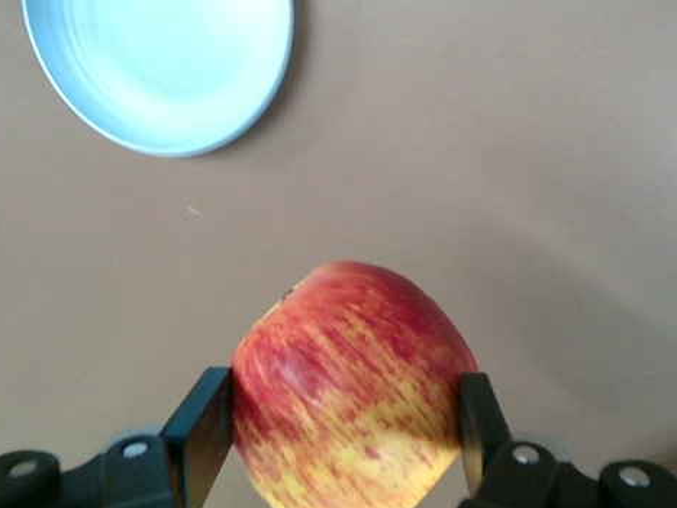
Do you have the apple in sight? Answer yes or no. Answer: Yes
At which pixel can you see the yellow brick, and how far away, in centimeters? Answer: Not in the image
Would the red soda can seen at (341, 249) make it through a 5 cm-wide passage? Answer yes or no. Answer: Red soda can not found
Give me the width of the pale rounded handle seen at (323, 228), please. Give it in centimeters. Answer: Pale rounded handle not visible
